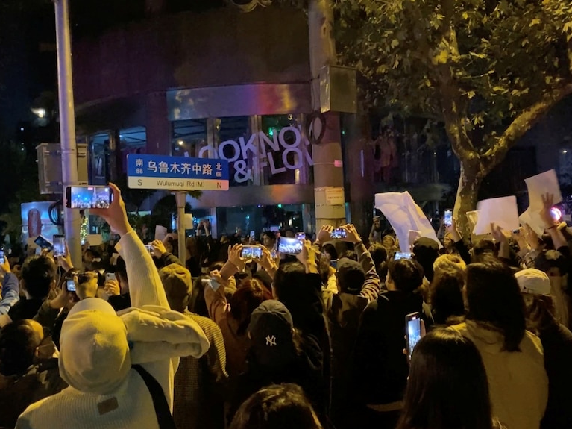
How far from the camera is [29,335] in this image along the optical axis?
3.21m

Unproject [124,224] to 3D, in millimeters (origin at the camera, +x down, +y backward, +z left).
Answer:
(51, -2907, 796)

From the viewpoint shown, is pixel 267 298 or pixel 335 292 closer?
pixel 267 298

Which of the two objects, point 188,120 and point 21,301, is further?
point 188,120

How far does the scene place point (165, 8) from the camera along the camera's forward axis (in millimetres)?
22567

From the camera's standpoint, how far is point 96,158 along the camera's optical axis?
85.1 feet

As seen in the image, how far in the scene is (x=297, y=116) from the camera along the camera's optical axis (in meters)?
20.8

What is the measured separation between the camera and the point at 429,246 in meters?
5.93

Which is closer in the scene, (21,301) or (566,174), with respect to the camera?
(21,301)

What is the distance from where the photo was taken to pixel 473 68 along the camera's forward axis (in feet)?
44.0

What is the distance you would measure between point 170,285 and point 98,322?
6.42ft

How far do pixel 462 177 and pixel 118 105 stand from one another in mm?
15049

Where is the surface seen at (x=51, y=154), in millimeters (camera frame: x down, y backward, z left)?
(-985, -9643, 3817)

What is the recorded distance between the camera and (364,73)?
14667mm

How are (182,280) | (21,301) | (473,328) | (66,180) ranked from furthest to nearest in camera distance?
(66,180), (21,301), (182,280), (473,328)

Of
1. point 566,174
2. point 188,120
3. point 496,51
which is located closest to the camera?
point 496,51

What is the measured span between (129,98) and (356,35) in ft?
39.1

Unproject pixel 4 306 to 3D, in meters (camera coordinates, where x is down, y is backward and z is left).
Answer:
(0.97, -6.23, 2.96)

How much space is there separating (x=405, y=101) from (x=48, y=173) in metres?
8.52

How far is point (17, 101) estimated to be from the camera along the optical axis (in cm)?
2641

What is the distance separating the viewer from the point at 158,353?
229 centimetres

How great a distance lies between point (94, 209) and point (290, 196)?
696 inches

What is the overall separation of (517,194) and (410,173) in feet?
18.9
